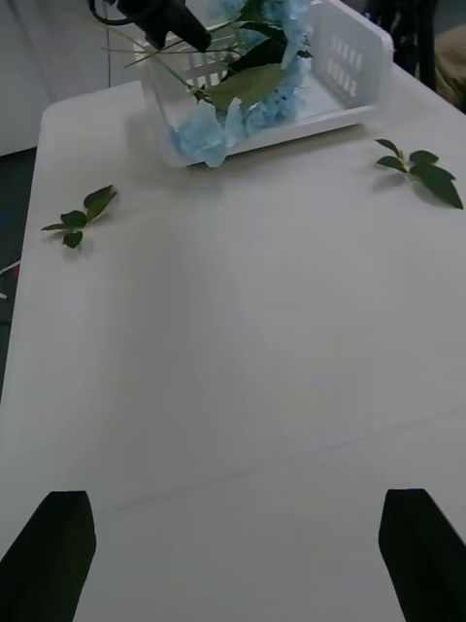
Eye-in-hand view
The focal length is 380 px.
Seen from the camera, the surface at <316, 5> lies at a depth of 69.4 cm.
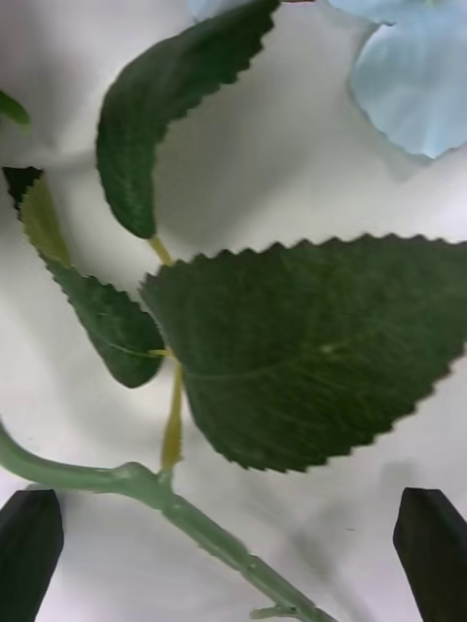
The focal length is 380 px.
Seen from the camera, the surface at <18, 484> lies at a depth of 9.9 cm.
